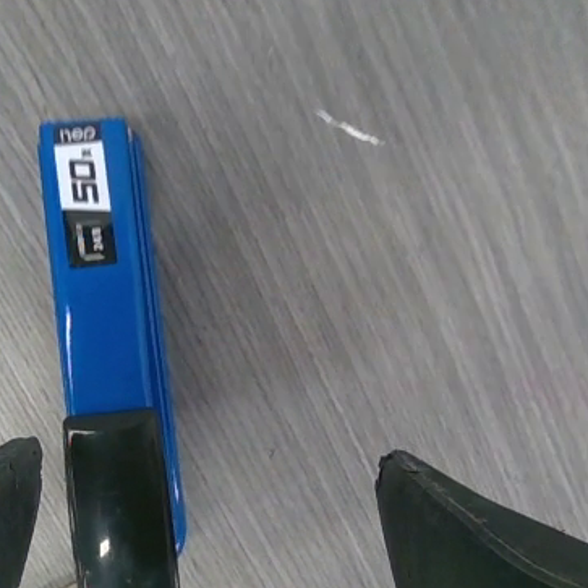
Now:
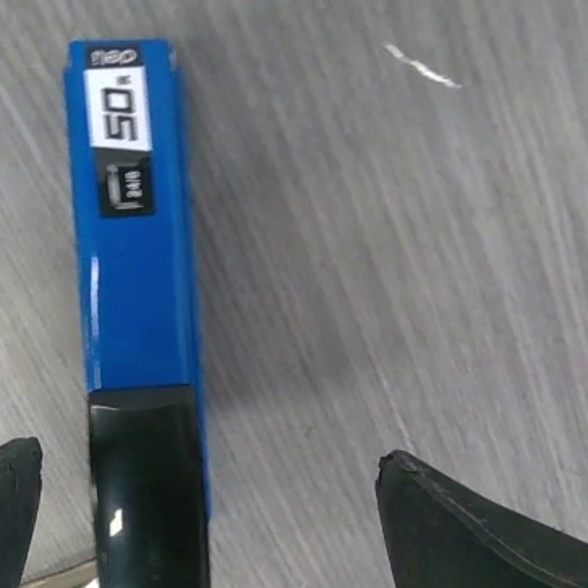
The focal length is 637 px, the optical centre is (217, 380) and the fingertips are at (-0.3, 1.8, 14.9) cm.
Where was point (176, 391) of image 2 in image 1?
[141, 414]
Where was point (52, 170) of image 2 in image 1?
[31, 230]
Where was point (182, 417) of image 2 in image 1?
[148, 436]
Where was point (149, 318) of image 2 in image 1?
[115, 352]
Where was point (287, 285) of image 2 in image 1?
[243, 322]
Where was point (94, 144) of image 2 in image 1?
[64, 207]
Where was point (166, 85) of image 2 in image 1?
[123, 155]
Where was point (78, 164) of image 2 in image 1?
[51, 224]
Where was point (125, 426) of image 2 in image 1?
[98, 447]
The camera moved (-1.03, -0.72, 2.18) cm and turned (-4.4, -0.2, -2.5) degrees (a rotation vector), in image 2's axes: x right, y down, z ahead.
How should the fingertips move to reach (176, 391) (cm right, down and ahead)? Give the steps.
Match in image 1: (141, 414)
Lens distortion: small
Without the rotation = (141, 414) rotated by (4.4, 0.2, 2.5) degrees = (143, 362)
Parallax in x = 143 - 176 = -33 px
Pixels from centre = 143 - 217 = -74 px
Depth = (focal length * move right - pixels from centre * move ahead) / parallax = (637 * (-1.03) - (-74) * 2.18) / (-33) = (-656.11 - (-161.32)) / (-33) = -494.79 / (-33) = 15.0 cm
Right of the camera = (x - centre x) * depth / focal length = (176 - 217) * 15.0 / 637 = -1.0 cm
Down from the camera = (y - centre y) * depth / focal length = (391 - 380) * 15.0 / 637 = 0.3 cm
From the fingertips = (right, down, depth) - fingertips = (-1.0, 0.3, 15.0) - (-0.3, 1.8, 14.9) = (-0.7, -1.5, 0.1) cm
Would closing now pinch that exact spot? maybe
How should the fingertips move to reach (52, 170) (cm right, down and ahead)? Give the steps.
Match in image 1: (31, 230)
Lens distortion: small
Without the rotation = (31, 230) rotated by (4.4, 0.2, 2.5) degrees = (37, 169)
Parallax in x = 37 - 52 = -15 px
Pixels from centre = 37 - 217 = -180 px
Depth = (focal length * move right - pixels from centre * move ahead) / parallax = (637 * (-1.03) - (-180) * 2.18) / (-15) = (-656.11 - (-392.4)) / (-15) = -263.71 / (-15) = 17.6 cm
Right of the camera = (x - centre x) * depth / focal length = (52 - 217) * 17.6 / 637 = -4.6 cm
Down from the camera = (y - centre y) * depth / focal length = (170 - 380) * 17.6 / 637 = -5.8 cm
From the fingertips = (right, down, depth) - fingertips = (-4.6, -5.8, 17.6) - (-0.3, 1.8, 14.9) = (-4.3, -7.6, 2.7) cm
Would closing now pinch that exact spot? no
